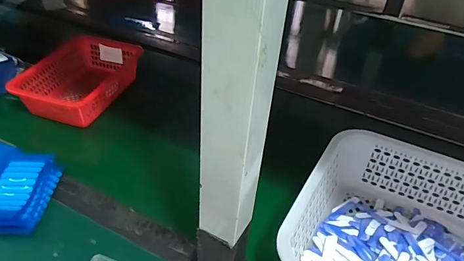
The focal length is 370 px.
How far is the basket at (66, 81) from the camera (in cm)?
70.4
